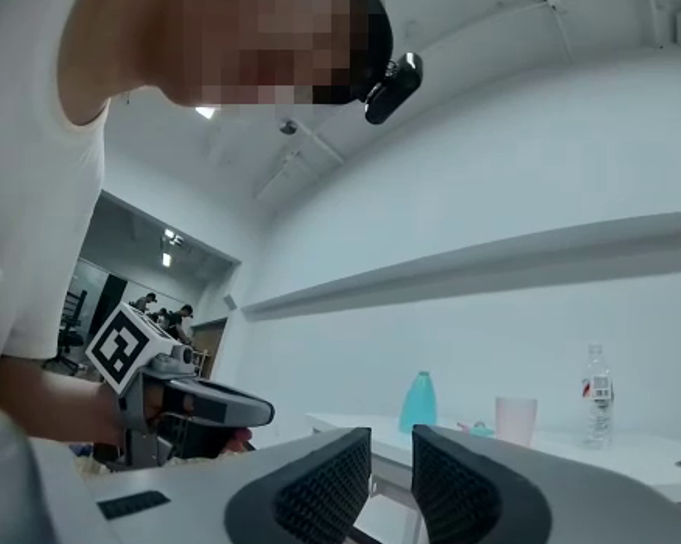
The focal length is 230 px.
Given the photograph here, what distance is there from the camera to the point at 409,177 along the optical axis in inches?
62.89

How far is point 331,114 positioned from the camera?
2.353 meters

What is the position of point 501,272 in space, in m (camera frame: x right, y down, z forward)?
(0.726, -0.019, 0.915)

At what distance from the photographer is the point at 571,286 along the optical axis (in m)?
0.645

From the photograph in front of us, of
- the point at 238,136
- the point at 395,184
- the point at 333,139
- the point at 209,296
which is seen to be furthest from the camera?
the point at 209,296

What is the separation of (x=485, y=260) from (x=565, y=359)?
0.567 meters

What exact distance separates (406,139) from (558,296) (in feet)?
6.014

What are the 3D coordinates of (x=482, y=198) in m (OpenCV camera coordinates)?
(0.685, -0.393, 1.025)

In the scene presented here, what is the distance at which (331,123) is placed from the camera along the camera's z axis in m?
2.450

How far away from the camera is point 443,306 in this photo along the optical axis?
1.070 m

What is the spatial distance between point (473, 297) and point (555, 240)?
1.456 ft

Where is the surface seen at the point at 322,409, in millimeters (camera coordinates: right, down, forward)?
(-145, 887, 1377)

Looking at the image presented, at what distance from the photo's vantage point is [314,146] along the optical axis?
281.2 cm

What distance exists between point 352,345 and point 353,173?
5.805ft

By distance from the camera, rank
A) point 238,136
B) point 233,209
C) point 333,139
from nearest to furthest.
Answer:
1. point 333,139
2. point 238,136
3. point 233,209

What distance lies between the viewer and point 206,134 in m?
3.031

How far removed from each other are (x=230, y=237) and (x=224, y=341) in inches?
60.54

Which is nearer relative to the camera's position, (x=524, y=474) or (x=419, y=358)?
(x=524, y=474)

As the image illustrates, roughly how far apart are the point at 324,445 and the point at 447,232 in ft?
3.861

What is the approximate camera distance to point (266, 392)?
2.034m

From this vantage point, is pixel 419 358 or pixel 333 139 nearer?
pixel 419 358

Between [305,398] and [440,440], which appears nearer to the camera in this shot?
[440,440]

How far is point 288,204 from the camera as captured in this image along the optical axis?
376.5 cm
